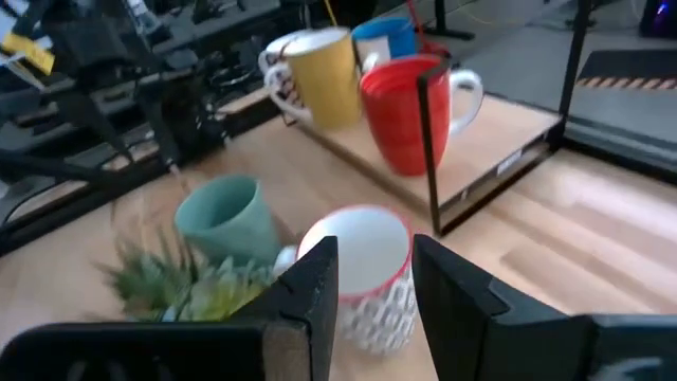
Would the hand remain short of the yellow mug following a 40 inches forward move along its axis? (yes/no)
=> no
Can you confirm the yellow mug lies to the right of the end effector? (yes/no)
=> no
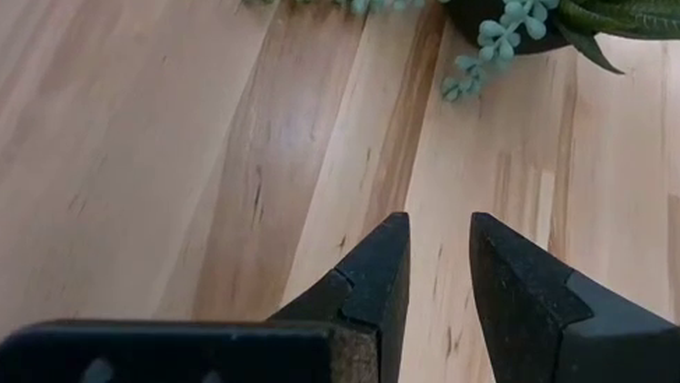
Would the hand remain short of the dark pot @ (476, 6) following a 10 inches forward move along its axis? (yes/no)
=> no
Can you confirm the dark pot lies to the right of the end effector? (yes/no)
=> yes
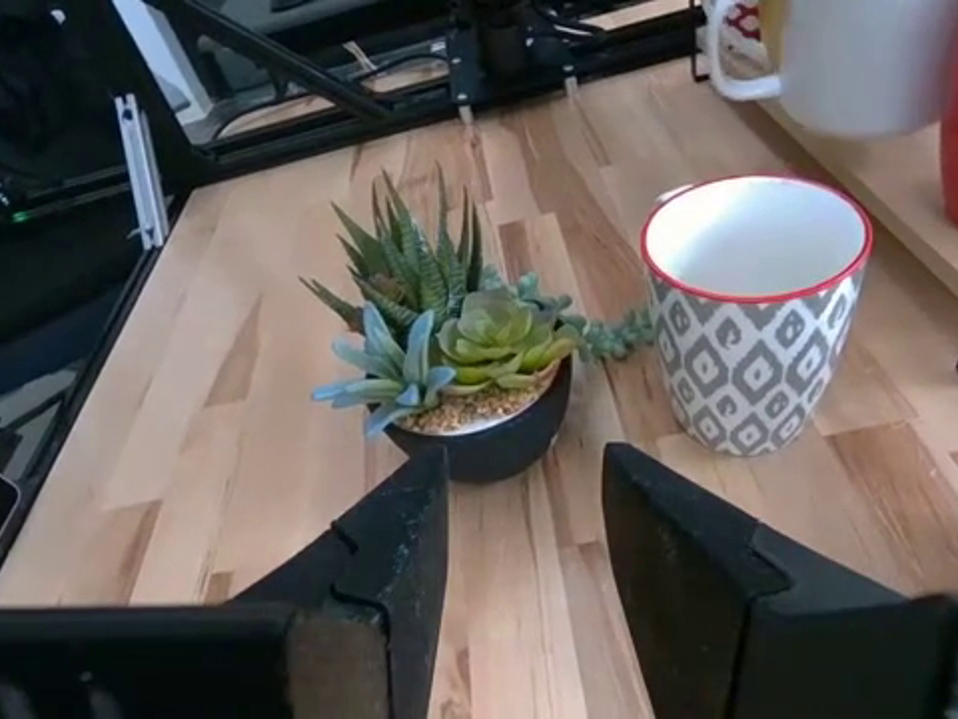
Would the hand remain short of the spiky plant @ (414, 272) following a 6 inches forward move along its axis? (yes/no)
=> yes
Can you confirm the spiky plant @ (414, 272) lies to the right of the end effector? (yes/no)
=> no
